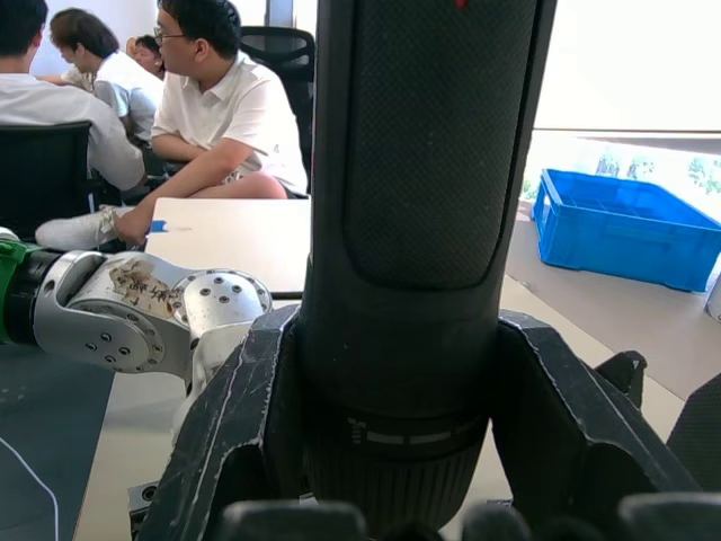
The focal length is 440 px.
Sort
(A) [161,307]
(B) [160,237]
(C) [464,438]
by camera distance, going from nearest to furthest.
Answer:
(C) [464,438] < (A) [161,307] < (B) [160,237]

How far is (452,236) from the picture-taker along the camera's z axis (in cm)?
6.3

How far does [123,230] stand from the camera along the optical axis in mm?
1110

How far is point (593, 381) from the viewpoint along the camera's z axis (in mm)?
64

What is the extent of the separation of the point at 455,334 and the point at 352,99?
38 mm

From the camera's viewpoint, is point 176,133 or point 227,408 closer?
point 227,408

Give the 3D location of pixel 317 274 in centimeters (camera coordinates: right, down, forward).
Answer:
(-0.7, 0.1, 7.0)

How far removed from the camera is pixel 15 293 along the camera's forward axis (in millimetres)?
232

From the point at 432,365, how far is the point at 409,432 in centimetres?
1.3

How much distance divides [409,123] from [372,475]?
6.0cm

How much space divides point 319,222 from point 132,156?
134.7cm

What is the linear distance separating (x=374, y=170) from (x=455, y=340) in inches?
1.18

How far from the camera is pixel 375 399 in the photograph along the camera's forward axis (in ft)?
0.239

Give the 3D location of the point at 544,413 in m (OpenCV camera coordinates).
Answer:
(0.027, 0.021, 0.064)

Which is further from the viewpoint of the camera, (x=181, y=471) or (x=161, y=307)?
(x=161, y=307)

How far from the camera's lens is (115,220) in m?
1.127

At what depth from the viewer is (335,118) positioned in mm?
60

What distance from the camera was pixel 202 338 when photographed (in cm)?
20.1

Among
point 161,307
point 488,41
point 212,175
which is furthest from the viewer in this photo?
point 212,175

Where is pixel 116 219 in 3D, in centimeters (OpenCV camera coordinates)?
(-63.5, -12.9, 112.7)

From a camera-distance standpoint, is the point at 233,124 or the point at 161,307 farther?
the point at 233,124

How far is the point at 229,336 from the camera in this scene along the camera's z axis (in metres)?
0.197

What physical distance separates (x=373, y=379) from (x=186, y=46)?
1317 mm
